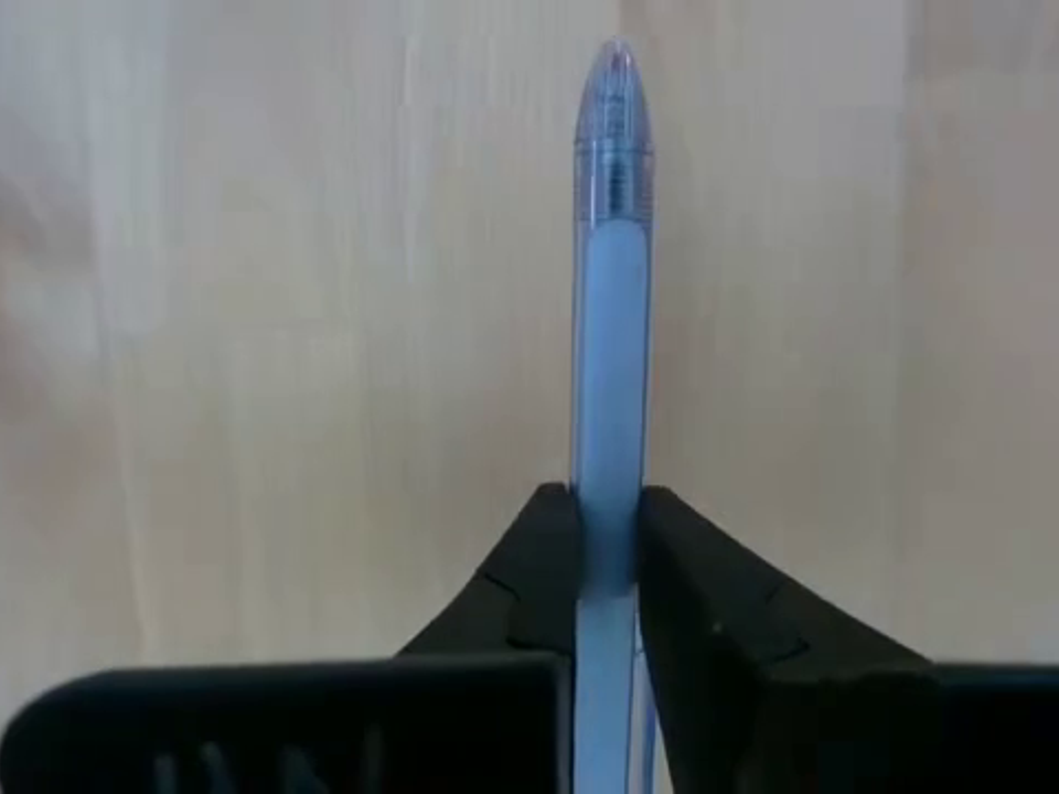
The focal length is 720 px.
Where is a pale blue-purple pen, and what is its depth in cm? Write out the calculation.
Pixel: (607, 309)
Edge pixels: (574, 417), (645, 417)
Apparent size = 645 - 574 = 71 px
Physical size ≈ 1.0 cm
Depth = focal length * physical size / apparent size = 720 * 1.0 / 71 = 10.1 cm
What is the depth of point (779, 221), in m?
0.127
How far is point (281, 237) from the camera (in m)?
0.129
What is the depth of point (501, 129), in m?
0.126
